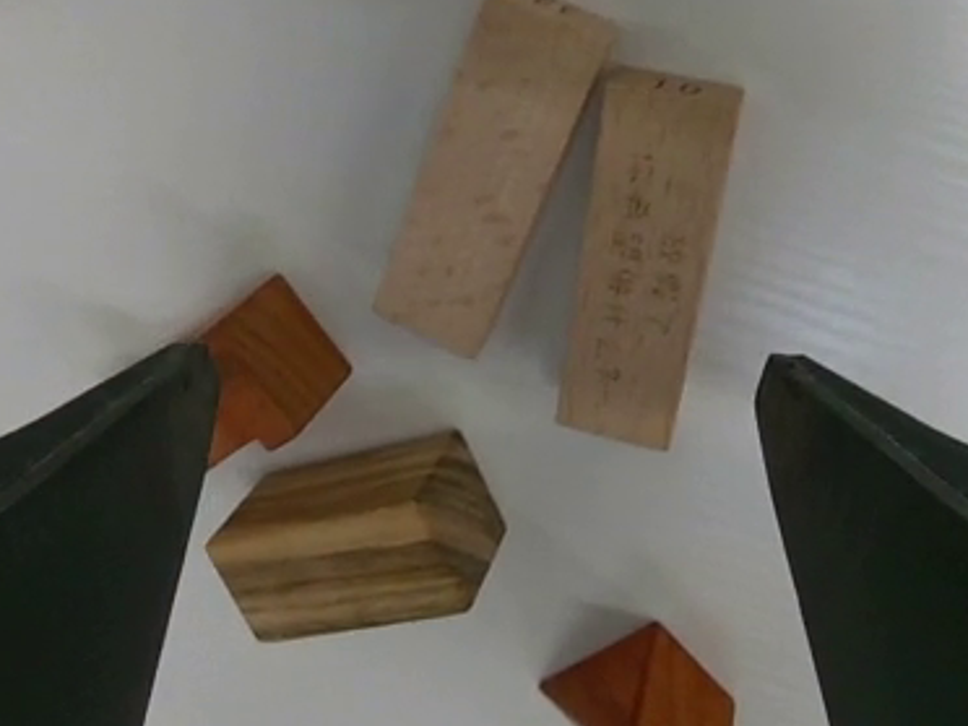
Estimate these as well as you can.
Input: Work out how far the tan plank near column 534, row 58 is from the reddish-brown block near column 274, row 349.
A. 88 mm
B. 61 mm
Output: A
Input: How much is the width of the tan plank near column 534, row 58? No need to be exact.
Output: 25 mm
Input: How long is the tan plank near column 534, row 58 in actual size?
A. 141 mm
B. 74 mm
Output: B
